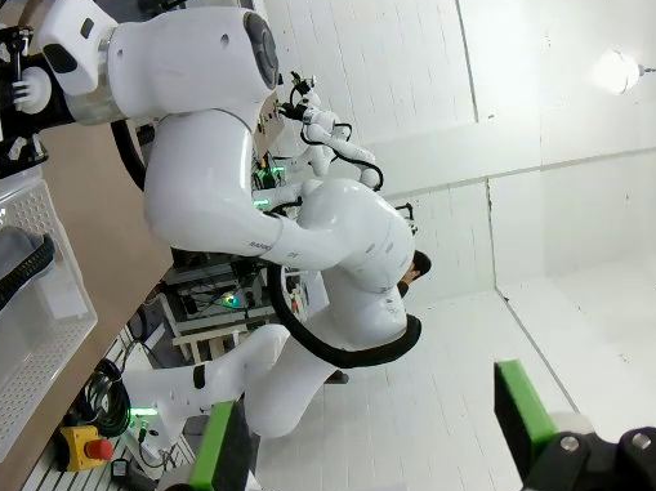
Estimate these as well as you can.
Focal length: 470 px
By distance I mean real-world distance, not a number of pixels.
Input: Give me the direct distance from pixel column 629, row 142 to pixel column 112, row 214. No need to be exact. Say it as you would aloud.
Output: four hundred eight centimetres
Input: Depth reading at pixel column 97, row 58? No need to be exact. Say it as you would aloud.
Output: thirty-three centimetres
Input: For pixel column 112, row 214 and pixel column 629, row 142, which is farther from the camera?
Output: pixel column 629, row 142
Input: Taking depth into account, what's the distance between pixel column 97, row 58 and pixel column 648, row 420? No need to be exact. Say it as you would aloud.
Output: two hundred ninety-nine centimetres
Input: Could you estimate how far pixel column 128, row 5 is from the camera? No need to be exact. Say it as you would aloud.
Output: two hundred forty-two centimetres
Input: how about pixel column 129, row 1, is it farther than 100 centimetres from the camera
Output: yes
